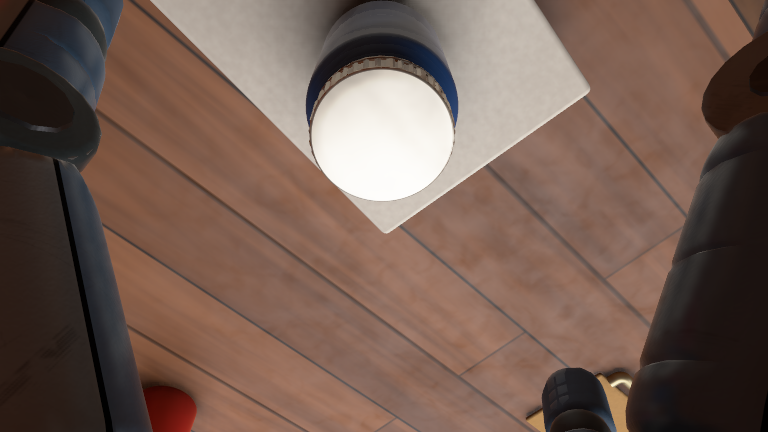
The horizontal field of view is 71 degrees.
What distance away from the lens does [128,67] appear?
1.309 ft

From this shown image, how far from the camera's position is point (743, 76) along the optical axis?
0.072 m

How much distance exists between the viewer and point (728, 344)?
0.051m

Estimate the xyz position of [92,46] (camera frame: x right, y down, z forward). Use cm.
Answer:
(-5.1, -3.0, 9.4)

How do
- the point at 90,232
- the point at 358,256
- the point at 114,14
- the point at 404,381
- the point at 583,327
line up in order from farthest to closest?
the point at 404,381 → the point at 583,327 → the point at 358,256 → the point at 114,14 → the point at 90,232

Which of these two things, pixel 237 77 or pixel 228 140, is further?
pixel 228 140

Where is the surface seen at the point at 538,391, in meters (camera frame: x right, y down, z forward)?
(0.166, 0.189, 0.582)

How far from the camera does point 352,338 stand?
541mm

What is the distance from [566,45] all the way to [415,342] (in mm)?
310

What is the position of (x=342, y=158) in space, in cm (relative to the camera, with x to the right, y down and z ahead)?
(-1.7, -2.3, 21.8)

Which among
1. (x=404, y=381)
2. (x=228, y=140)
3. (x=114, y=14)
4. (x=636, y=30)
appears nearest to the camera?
(x=114, y=14)

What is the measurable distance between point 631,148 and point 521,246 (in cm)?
12.2

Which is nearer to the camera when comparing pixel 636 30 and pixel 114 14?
pixel 114 14

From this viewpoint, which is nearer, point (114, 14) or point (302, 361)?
point (114, 14)

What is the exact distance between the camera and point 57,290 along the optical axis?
0.056 m

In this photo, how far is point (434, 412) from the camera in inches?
23.59

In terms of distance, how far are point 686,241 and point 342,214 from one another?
0.408m

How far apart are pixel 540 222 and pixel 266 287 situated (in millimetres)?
257

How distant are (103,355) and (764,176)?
2.87 inches

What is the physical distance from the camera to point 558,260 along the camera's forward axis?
0.491 m

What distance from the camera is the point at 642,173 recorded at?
44.5cm

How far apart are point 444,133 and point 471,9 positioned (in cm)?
11.6

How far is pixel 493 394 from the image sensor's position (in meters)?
0.584
